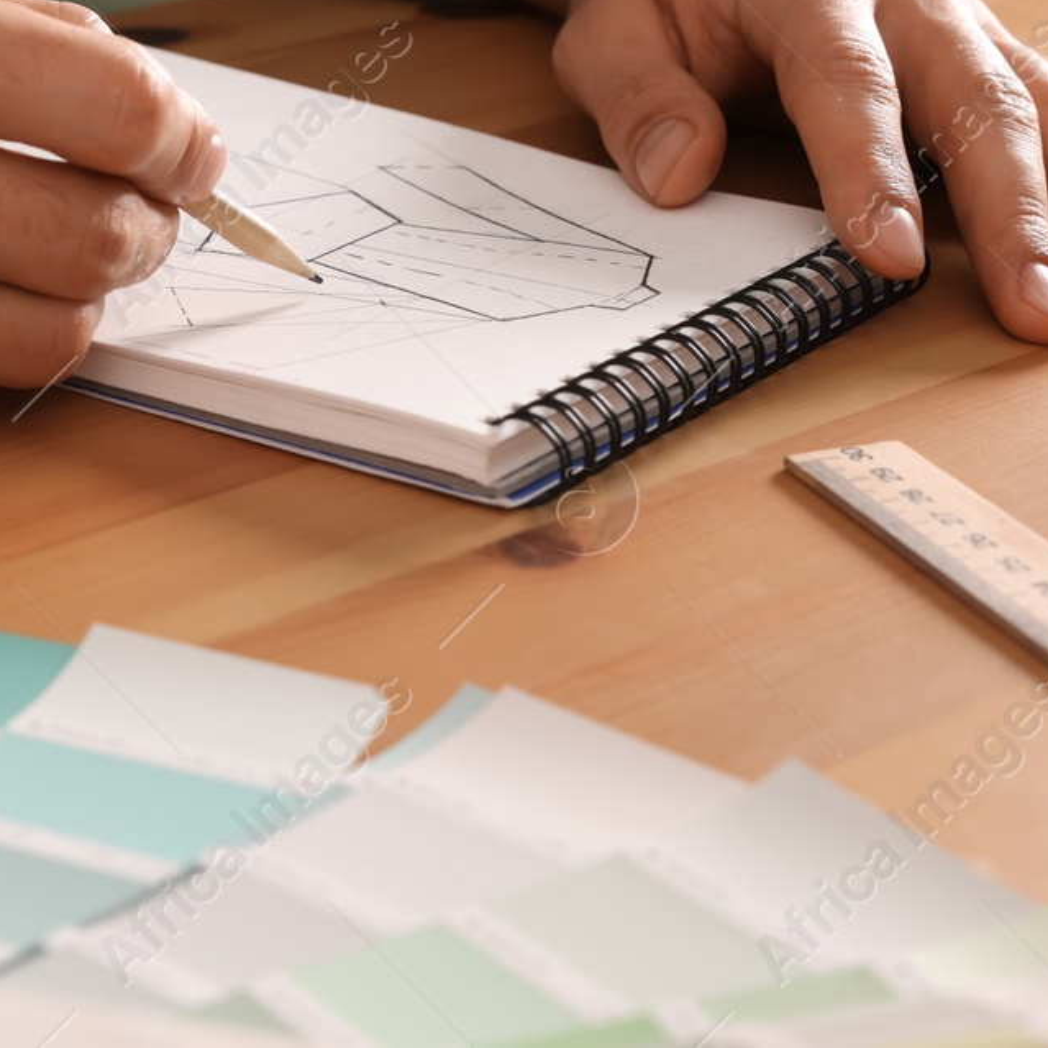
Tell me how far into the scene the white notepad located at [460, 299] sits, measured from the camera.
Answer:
24.3 inches
